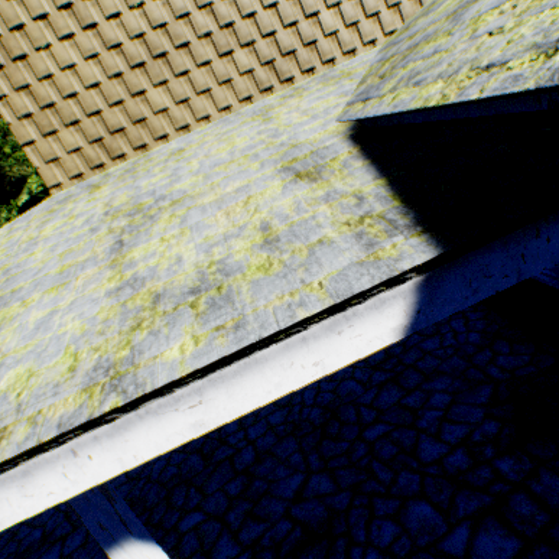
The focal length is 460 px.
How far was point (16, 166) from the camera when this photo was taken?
17.6 metres

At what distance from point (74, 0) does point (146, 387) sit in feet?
19.3

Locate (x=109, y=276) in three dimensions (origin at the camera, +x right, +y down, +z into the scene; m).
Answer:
(-1.17, -0.01, 3.28)

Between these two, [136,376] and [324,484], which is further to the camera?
[324,484]

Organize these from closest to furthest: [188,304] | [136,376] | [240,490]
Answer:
[136,376] < [188,304] < [240,490]

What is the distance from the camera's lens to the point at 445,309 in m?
2.18

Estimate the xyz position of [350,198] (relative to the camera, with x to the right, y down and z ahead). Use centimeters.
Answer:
(44, -48, 282)

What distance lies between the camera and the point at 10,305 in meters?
3.56

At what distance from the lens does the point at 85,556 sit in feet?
18.8

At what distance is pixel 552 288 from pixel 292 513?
3.81 metres

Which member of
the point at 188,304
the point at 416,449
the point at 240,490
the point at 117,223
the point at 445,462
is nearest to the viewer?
the point at 188,304

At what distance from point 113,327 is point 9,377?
62 cm

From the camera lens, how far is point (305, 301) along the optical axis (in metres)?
2.10

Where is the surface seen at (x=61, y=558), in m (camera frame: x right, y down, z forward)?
(-2.81, 3.62, 5.92)

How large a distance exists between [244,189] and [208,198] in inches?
13.8

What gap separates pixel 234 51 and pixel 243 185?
346 cm

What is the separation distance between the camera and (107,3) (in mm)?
6098

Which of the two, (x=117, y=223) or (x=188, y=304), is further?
(x=117, y=223)

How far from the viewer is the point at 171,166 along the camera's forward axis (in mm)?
5322

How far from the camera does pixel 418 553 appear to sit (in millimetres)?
3864

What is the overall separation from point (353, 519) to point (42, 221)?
471 centimetres

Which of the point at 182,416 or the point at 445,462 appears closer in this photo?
the point at 182,416

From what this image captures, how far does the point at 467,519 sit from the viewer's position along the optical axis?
396cm
